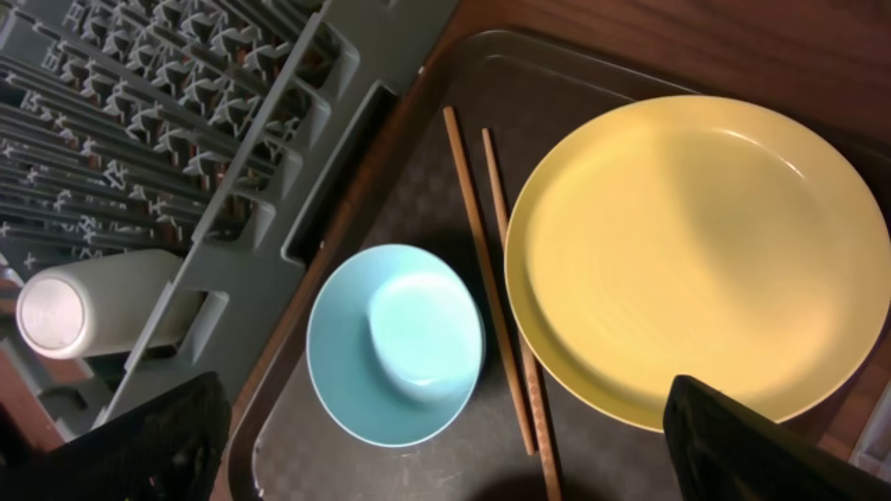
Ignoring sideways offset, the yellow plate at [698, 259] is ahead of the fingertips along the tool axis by 6.4 inches.
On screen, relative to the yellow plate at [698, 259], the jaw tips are lower.
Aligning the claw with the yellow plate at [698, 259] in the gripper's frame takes 5.8 inches right and 1.7 inches down.
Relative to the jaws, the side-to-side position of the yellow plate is 5.8 inches right.
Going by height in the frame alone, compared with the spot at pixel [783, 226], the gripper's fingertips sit lower.
